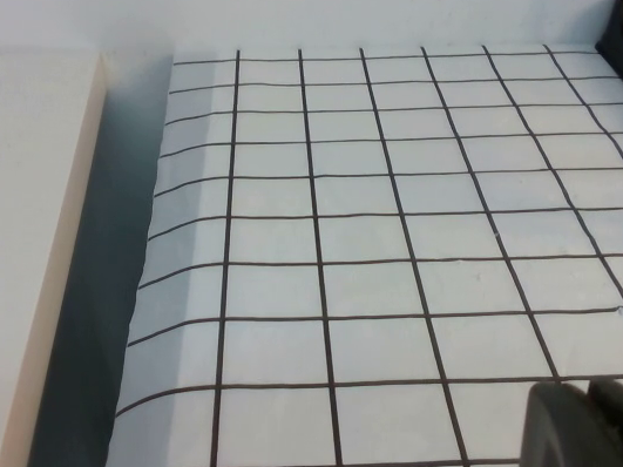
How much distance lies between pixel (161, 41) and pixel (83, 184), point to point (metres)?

Around 0.175 m.

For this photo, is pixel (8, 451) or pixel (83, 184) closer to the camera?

pixel (8, 451)

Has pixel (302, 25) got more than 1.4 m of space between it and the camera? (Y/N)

N

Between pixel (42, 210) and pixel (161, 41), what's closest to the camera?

Pixel (42, 210), by the look of it.

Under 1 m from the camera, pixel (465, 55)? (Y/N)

Y

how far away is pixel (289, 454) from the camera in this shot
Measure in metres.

Somewhere near 0.288 m.

